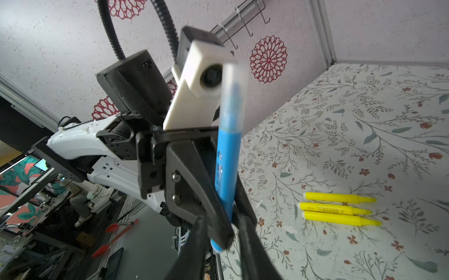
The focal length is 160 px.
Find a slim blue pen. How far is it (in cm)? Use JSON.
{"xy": [229, 109], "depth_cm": 9.1}
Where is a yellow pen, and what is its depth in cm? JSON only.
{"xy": [351, 198], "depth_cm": 31.0}
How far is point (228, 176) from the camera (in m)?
0.102
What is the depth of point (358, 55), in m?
0.601
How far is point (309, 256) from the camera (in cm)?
29.6
